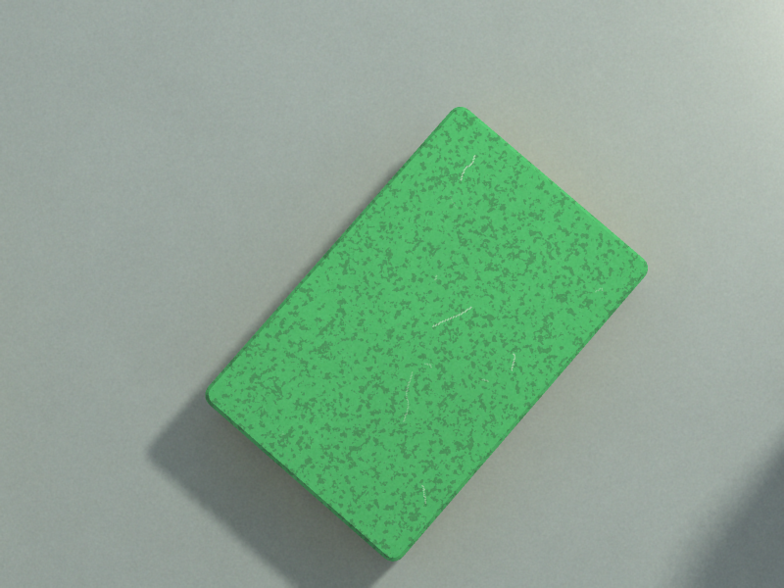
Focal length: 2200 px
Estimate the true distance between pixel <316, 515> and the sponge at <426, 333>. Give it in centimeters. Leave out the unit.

6.6

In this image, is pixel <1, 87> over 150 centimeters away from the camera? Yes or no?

no

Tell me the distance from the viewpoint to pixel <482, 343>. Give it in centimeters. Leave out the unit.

61.1

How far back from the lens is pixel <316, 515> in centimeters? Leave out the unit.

63.5

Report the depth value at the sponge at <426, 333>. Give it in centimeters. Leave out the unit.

61.1

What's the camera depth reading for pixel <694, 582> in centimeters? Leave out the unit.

63.3

